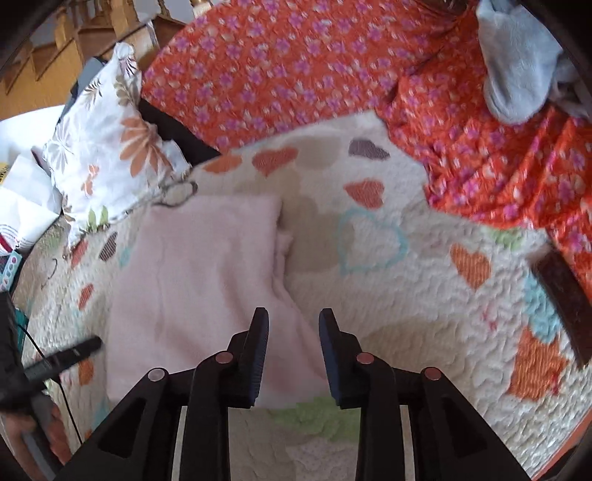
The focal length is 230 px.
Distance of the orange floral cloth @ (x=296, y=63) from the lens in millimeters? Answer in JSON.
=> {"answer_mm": 356}
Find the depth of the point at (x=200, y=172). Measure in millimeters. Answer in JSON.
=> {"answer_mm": 435}
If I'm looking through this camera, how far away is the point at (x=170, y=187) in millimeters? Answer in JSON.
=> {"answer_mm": 429}
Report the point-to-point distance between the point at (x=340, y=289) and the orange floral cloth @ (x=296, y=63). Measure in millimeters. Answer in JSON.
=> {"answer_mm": 461}
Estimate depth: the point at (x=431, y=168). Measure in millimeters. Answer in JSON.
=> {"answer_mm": 294}
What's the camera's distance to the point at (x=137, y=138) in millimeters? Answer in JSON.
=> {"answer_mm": 357}
